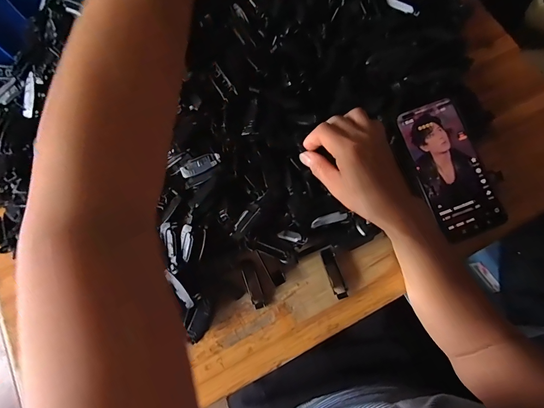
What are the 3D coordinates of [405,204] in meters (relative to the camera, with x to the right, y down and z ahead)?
(0.128, 0.000, 0.302)

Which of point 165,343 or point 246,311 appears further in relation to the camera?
point 246,311

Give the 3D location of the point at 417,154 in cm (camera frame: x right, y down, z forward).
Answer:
(17.0, -5.9, 37.1)

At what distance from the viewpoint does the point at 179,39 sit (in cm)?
20.0

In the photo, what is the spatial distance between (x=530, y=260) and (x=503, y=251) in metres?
0.038

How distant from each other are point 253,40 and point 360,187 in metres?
0.228

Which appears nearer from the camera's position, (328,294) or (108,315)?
(108,315)

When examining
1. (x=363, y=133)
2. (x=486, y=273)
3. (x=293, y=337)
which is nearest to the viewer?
(x=363, y=133)

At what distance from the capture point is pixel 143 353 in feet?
0.511

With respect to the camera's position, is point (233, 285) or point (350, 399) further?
point (350, 399)

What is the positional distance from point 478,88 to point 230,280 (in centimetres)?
39.7

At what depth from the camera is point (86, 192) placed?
158 mm

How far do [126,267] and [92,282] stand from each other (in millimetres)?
20

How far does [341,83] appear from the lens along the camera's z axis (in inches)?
15.18

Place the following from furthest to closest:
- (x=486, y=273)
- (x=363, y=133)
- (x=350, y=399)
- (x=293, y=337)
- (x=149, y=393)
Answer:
(x=486, y=273) → (x=350, y=399) → (x=293, y=337) → (x=363, y=133) → (x=149, y=393)

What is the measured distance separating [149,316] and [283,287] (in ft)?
0.698

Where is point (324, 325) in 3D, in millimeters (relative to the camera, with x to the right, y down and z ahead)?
(58, 134, 350)

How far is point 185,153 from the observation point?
358mm

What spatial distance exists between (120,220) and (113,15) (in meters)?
0.108

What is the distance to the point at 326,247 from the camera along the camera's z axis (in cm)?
36.4

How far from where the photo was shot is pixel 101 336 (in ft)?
0.468

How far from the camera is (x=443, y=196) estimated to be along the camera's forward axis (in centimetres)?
36.6

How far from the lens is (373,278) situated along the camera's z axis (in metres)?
0.363
